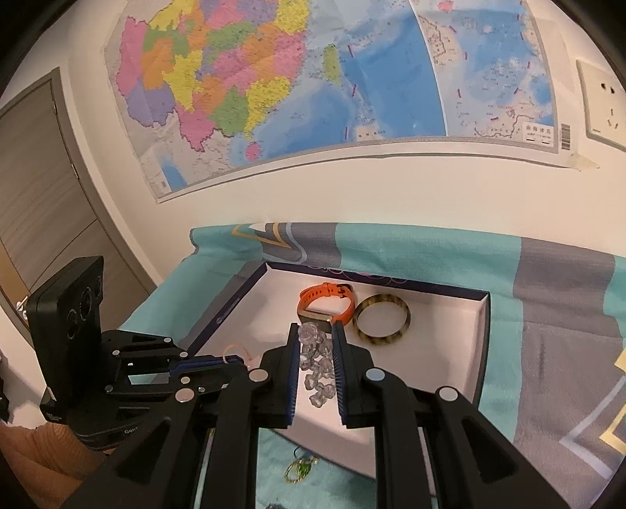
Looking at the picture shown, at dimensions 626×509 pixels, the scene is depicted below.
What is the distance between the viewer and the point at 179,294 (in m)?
0.428

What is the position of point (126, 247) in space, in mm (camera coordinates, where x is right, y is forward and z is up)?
(-1109, 1107, 142)

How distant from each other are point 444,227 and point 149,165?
2.388ft

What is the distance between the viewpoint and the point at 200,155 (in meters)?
0.399

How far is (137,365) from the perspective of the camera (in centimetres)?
14.4

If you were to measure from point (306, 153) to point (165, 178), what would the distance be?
455 millimetres

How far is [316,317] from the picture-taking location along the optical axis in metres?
0.247

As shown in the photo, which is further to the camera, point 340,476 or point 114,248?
point 114,248

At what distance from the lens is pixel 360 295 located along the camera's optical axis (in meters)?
0.277

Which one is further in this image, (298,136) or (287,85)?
(298,136)

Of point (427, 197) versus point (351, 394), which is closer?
point (351, 394)

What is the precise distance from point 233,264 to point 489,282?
422 mm

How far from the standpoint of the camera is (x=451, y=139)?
0.642 ft

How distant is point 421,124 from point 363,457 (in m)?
0.318

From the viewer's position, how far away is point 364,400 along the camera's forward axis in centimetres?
7.2

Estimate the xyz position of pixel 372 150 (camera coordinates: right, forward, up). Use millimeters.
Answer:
(69, 253, 142)

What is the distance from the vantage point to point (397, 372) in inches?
7.77

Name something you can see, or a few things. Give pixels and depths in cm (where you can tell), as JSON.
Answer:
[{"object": "map", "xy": [313, 78], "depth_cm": 21.8}, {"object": "clear crystal bead bracelet", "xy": [317, 364]}, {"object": "watch", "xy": [327, 304], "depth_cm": 28.9}]
